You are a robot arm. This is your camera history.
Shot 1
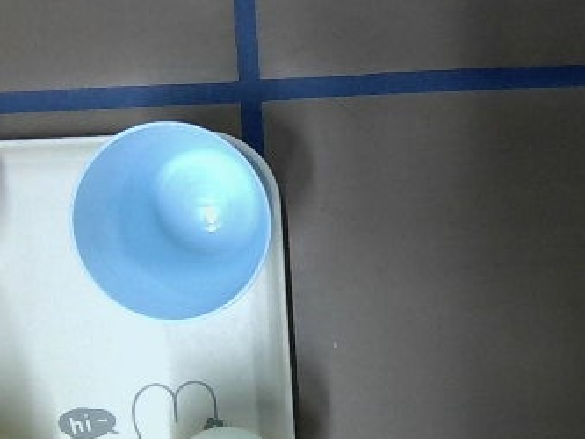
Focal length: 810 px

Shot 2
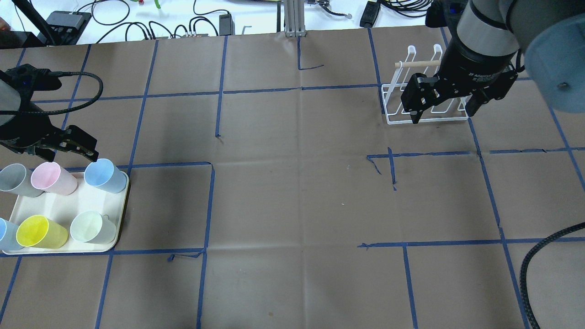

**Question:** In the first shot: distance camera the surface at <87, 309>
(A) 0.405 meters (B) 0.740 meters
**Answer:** (A)

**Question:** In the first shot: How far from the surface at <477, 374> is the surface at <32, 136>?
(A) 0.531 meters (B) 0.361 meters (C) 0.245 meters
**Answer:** (C)

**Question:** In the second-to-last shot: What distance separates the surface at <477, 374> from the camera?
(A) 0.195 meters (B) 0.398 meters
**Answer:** (B)

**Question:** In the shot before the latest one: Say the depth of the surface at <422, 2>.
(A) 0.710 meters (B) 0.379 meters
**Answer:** (B)

